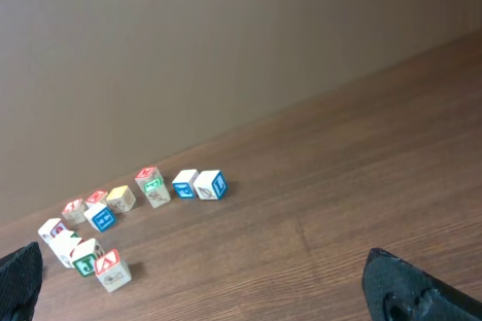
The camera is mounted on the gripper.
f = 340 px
The lateral shift required before the jaws line up with the cube at <211, 185> is 0.9 cm to the right.
Only counting the approach direction, the cube at <211, 185> is forward of the fingertip plane by 30.6 cm.
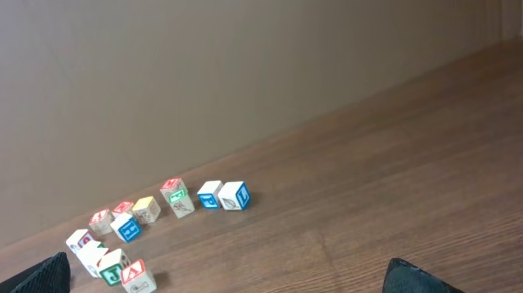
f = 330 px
The lateral shift required before the jaws line up with the cube at <233, 193> is 0.7 cm to the right.
Only counting the approach direction, the cube at <233, 193> is forward of the fingertip plane by 31.0 cm.
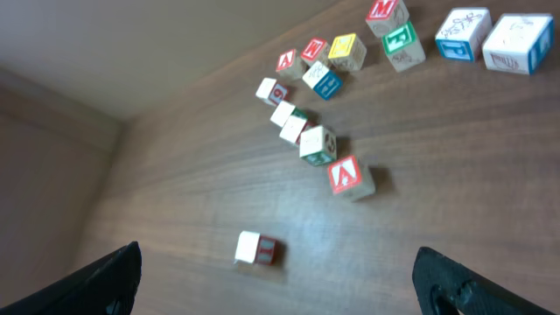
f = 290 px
The lateral shift required before the jaws line up with the cube at <518, 44> is 17.4 cm to the right.
Only counting the approach direction, the cube at <518, 44> is forward of the fingertip plane by 14.9 cm.
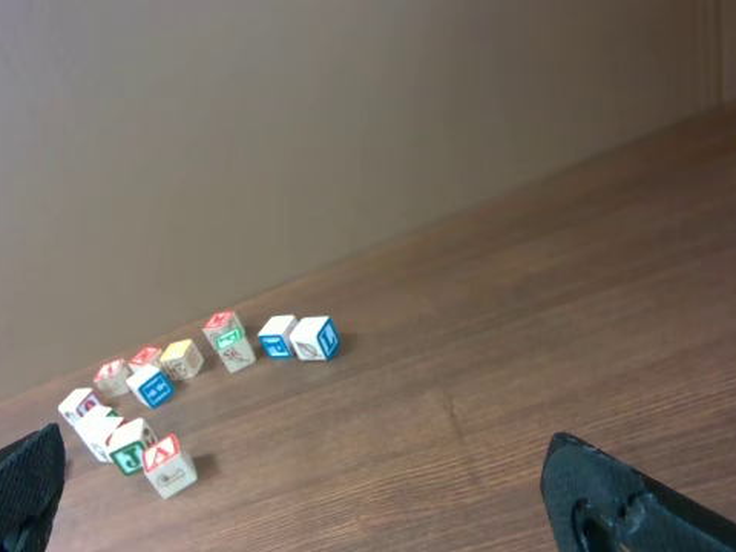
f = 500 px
The lateral shift required before the jaws line up with the cube at <313, 335> is 0.7 cm to the right.
Only counting the approach direction, the cube at <313, 335> is forward of the fingertip plane by 31.0 cm.
